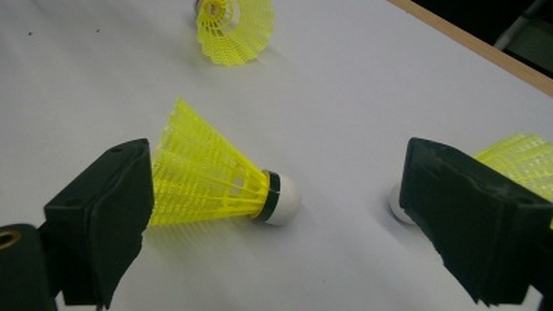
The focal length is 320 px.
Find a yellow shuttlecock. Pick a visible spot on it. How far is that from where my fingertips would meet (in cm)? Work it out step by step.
Where the fingertips would meet: pixel (273, 152), depth: about 11.2 cm
Yellow shuttlecock: pixel (235, 12), depth: about 27.4 cm
Ahead = object depth - fingertip depth = 27.4 - 11.2 = 16.2 cm
Right of the fingertips: about -2.0 cm
Down from the fingertips: about -11.1 cm
Total distance = sqrt(ahead^2 + right^2 + down^2) = sqrt(16.2^2 + (-2.0)^2 + (-11.1)^2) = 19.7 cm
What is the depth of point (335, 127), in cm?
23.5
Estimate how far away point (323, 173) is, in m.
0.205
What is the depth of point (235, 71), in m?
0.258
